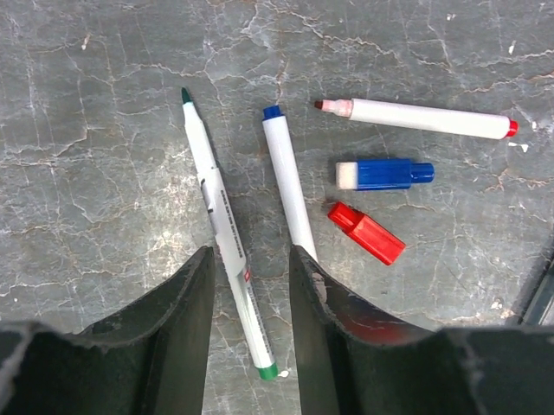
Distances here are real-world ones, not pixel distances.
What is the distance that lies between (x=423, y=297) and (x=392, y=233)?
0.117ft

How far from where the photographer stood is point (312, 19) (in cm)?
15.8

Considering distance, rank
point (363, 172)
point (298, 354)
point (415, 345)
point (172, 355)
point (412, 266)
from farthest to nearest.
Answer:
point (412, 266)
point (363, 172)
point (298, 354)
point (172, 355)
point (415, 345)

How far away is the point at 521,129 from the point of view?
0.561 ft

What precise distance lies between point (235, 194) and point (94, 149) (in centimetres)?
6.5

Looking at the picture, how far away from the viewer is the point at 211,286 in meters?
0.127

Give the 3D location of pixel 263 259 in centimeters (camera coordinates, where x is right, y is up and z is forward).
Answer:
(-0.6, -2.4, 17.1)

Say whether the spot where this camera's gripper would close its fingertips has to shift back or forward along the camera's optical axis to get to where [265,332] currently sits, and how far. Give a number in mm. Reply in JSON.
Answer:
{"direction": "forward", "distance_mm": 23}

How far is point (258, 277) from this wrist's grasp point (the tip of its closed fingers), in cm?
2.7

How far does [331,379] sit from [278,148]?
0.348ft

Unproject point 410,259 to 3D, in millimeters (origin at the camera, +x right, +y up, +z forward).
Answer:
(62, -24, 176)

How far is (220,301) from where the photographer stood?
0.174 metres

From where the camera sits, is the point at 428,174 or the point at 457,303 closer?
the point at 428,174

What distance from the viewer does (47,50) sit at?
152 mm

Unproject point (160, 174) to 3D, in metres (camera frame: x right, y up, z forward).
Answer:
(-0.052, 0.015, 0.163)

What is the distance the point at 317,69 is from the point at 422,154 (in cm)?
6.0

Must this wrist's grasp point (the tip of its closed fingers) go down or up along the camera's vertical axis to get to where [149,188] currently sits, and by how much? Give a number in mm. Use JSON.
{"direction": "up", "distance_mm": 28}

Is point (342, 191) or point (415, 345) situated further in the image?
point (342, 191)

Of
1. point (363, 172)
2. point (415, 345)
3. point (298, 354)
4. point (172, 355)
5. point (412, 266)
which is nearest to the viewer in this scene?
point (415, 345)

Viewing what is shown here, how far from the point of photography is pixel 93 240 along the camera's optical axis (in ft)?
0.541

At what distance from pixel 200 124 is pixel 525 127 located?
0.143 metres

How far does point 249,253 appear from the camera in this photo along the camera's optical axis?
0.171 meters

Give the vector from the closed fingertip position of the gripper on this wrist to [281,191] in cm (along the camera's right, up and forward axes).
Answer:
(1.2, 2.6, 1.2)

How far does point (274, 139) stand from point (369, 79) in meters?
0.049

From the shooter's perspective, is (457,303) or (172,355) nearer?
(172,355)

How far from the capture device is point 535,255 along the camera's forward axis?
7.10 inches

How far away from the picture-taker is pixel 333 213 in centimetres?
16.1
